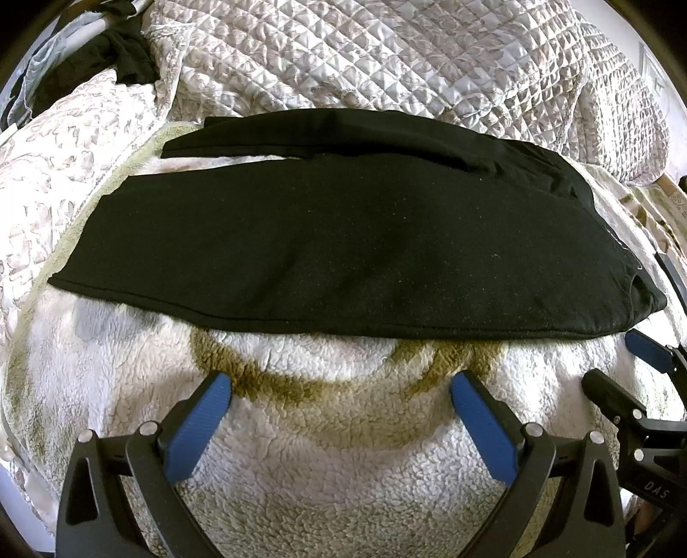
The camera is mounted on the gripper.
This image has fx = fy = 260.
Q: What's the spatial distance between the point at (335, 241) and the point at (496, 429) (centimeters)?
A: approximately 12.6 cm
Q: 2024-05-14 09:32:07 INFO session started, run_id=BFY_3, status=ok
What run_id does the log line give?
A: The run_id is BFY_3.
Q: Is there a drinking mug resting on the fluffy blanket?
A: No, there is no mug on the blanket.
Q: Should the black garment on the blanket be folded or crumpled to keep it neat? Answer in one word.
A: Folded
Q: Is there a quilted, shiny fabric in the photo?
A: Yes, at the back.
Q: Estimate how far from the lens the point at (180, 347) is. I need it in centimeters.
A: approximately 11.5 cm
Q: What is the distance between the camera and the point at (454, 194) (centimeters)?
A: approximately 18.8 cm
